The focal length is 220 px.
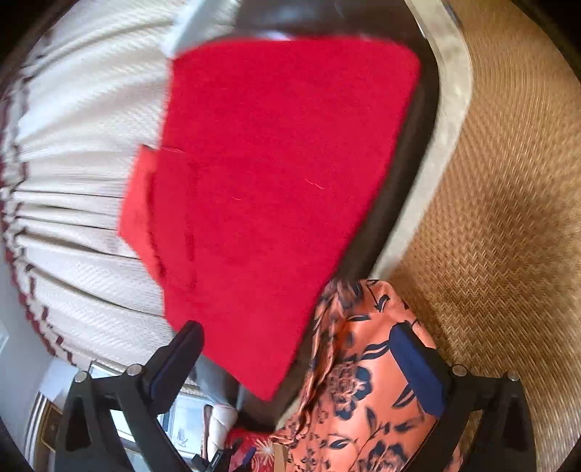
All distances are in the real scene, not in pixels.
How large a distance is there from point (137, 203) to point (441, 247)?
83.0 cm

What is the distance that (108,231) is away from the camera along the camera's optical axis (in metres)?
0.739

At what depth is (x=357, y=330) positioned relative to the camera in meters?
0.216

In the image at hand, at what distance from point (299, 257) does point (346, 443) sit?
10.46 inches

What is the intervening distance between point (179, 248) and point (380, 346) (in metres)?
0.486

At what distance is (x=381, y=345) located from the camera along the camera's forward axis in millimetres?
186

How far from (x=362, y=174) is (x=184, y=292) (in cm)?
54.2

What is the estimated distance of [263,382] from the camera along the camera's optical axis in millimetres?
545

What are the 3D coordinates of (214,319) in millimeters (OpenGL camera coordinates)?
(-208, -165, -542)

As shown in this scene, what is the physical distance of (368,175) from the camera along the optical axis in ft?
0.842

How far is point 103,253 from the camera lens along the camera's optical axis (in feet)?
2.376

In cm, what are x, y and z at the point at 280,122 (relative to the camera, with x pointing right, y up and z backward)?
(-1.9, 19.0, -28.2)

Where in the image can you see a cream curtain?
(73, 153)

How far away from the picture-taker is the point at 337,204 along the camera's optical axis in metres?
0.288

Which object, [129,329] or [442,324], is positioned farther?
[129,329]

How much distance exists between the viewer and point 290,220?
330 mm

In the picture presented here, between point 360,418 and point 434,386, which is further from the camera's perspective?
point 360,418
